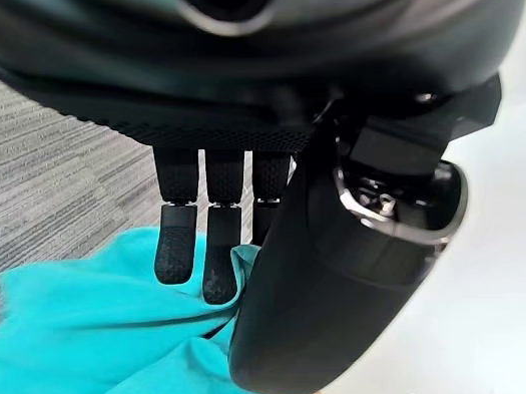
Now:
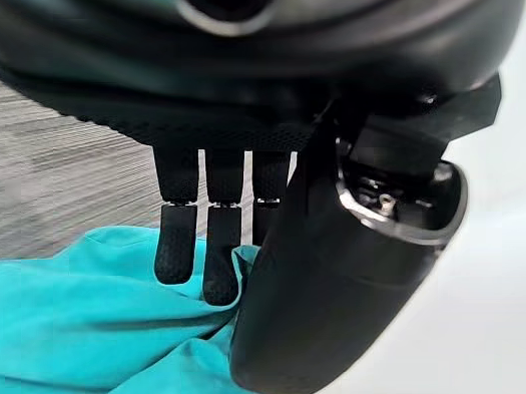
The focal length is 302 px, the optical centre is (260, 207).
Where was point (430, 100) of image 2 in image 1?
on the gripper
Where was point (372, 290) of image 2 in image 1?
on the gripper
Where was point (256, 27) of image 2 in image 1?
on the gripper
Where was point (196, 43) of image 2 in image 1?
on the gripper
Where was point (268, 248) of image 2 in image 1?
on the gripper
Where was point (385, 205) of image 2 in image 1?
on the gripper
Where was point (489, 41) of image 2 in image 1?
on the gripper
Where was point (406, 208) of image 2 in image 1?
on the gripper
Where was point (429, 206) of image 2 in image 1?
on the gripper
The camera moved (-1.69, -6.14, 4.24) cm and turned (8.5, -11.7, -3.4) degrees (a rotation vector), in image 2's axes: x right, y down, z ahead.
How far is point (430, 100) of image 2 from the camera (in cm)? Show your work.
Same point in image 1: it moves with the camera, so can't triangulate
Depth by eye ≈ 6.4 cm
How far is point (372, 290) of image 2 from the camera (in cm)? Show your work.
Same point in image 1: it moves with the camera, so can't triangulate
Depth by eye ≈ 6.6 cm
